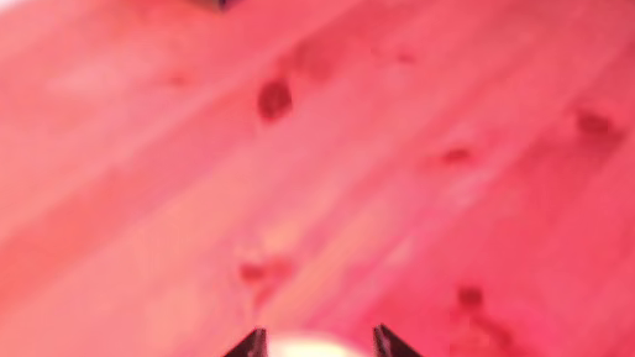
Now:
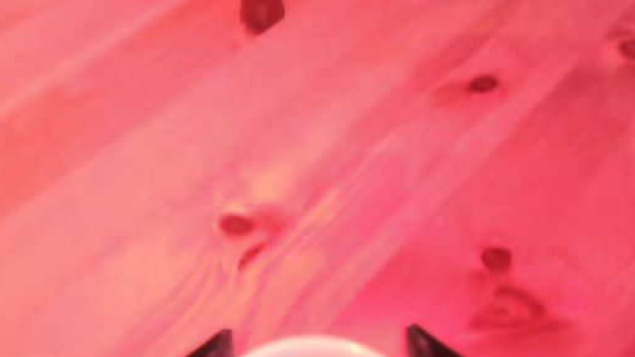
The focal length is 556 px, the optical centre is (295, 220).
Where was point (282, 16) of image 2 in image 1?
[290, 109]
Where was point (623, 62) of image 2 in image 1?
[579, 134]
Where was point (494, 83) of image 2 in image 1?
[466, 154]
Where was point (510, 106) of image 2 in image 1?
[481, 173]
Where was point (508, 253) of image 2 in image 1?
[480, 292]
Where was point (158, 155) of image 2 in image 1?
[190, 218]
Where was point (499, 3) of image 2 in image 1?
[471, 90]
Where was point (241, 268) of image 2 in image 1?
[256, 306]
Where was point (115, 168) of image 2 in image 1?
[156, 229]
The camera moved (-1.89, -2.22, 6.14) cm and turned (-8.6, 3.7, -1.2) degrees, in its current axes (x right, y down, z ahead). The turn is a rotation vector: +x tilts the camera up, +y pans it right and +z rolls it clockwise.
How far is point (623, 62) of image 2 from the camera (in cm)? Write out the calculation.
Same point in image 1: (579, 134)
Lens distortion: small
With the camera's turn undone = (579, 134) rotated by (8.6, -3.7, 1.2) degrees = (546, 56)
Disparity in x = 546 - 623 = -77 px
Pixels from centre = 546 - 295 = 251 px
Depth = (focal length · move right - pixels from centre · move ahead) / disparity = (556 · (-1.89) - 251 · 6.14) / (-77) = (-1050.84 - 1541.14) / (-77) = -2591.98 / (-77) = 33.7 cm
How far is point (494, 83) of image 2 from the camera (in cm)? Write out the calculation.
Same point in image 1: (466, 154)
Lens distortion: small
With the camera's turn undone = (466, 154) rotated by (8.6, -3.7, 1.2) degrees = (434, 72)
Disparity in x = 434 - 494 = -60 px
Pixels from centre = 434 - 295 = 139 px
Depth = (focal length · move right - pixels from centre · move ahead) / disparity = (556 · (-1.89) - 139 · 6.14) / (-60) = (-1050.84 - 853.46) / (-60) = -1904.3 / (-60) = 31.7 cm
